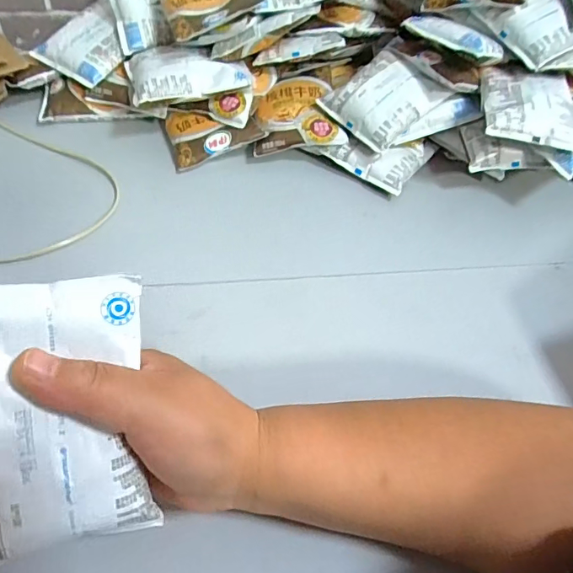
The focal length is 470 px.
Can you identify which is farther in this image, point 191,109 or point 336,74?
point 336,74

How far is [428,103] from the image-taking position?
1.608ft

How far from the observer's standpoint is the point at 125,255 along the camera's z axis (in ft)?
1.552

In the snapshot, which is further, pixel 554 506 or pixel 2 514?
pixel 554 506

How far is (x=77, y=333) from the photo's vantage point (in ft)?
0.703

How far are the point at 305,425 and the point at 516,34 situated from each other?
44.7cm

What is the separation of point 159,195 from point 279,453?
0.347 m

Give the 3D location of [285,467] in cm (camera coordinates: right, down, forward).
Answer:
(-0.1, 9.0, 23.5)

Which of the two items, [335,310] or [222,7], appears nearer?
[335,310]

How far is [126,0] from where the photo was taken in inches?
20.64

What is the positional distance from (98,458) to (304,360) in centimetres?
17.5

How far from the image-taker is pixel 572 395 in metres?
0.359

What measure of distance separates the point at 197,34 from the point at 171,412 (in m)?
0.405

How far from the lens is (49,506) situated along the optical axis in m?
0.206

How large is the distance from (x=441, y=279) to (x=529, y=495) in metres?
0.228

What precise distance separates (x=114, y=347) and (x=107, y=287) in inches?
1.11

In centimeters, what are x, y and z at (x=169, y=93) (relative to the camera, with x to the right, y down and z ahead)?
(-11.8, -19.6, 47.9)

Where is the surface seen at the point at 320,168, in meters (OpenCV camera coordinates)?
(0.037, -0.126, 0.507)

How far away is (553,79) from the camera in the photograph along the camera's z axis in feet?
1.586

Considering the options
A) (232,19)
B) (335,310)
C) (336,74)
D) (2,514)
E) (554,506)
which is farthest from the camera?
(336,74)

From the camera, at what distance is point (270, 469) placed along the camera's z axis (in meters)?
0.234

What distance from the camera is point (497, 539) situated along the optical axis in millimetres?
231

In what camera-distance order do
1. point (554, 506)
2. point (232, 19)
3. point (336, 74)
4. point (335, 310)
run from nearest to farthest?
point (554, 506), point (335, 310), point (232, 19), point (336, 74)
